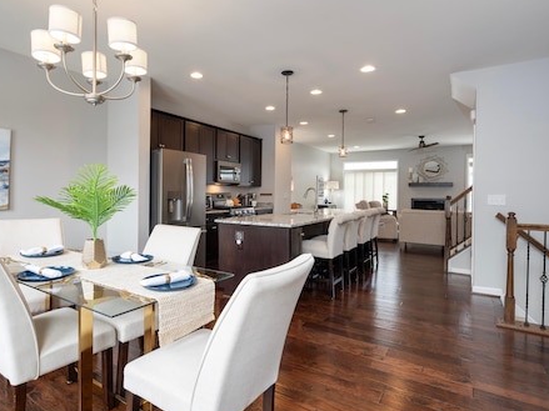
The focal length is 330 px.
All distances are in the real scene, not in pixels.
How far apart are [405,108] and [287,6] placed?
12.7 feet

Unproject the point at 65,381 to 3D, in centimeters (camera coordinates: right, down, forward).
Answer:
(-133, 112, 205)

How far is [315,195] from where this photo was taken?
10221 millimetres

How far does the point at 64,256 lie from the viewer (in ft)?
7.17

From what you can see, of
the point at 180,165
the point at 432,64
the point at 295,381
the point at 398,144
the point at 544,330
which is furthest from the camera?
the point at 398,144

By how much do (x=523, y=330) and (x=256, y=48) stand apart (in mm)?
3574

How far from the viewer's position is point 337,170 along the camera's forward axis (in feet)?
39.2

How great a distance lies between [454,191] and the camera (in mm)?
10436

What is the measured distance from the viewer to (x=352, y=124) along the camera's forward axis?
709 cm

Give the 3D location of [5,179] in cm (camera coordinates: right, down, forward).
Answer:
(-283, -28, 323)

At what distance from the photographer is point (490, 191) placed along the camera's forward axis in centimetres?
413

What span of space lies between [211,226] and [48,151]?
2.64 metres

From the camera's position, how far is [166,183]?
4373 millimetres

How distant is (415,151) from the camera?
10791 mm

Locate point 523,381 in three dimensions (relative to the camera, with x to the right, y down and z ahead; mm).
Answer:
(1583, 1126, 2381)

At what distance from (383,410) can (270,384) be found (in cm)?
88

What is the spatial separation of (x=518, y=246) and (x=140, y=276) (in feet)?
13.4

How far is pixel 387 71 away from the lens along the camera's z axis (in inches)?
160

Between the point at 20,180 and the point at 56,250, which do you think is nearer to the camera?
the point at 56,250

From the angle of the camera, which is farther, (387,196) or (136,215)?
(387,196)

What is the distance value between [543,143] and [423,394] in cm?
323

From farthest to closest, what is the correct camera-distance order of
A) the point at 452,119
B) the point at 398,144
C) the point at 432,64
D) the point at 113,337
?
the point at 398,144, the point at 452,119, the point at 432,64, the point at 113,337

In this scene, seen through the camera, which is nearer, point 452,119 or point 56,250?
point 56,250
